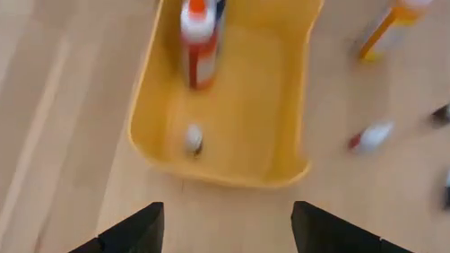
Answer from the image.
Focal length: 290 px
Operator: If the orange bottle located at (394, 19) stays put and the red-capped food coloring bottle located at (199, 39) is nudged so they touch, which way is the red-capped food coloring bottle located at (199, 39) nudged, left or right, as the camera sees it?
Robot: right
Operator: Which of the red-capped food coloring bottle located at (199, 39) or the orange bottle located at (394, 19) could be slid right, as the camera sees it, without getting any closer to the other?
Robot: the orange bottle
